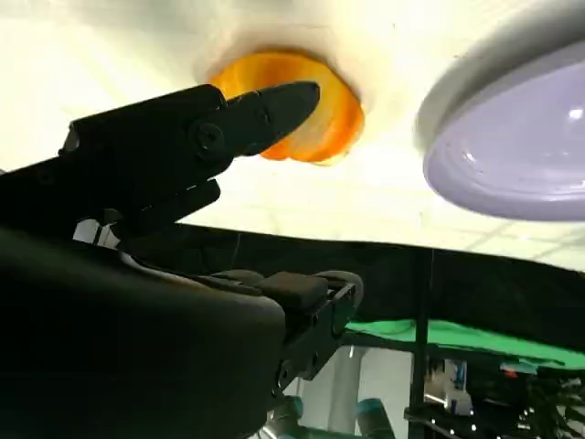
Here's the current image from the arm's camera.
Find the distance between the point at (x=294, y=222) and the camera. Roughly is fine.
18 inches
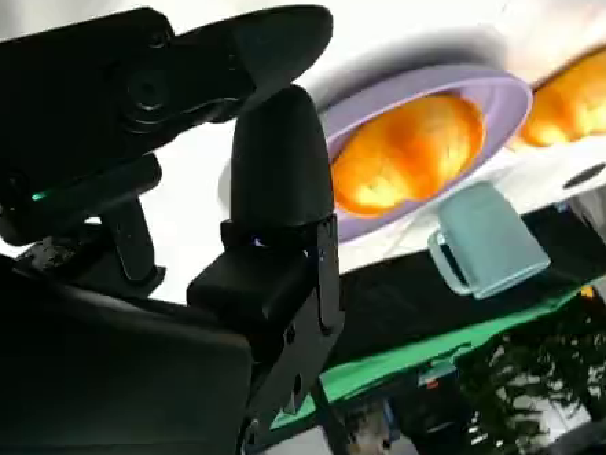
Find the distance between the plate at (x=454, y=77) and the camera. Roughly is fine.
10 inches
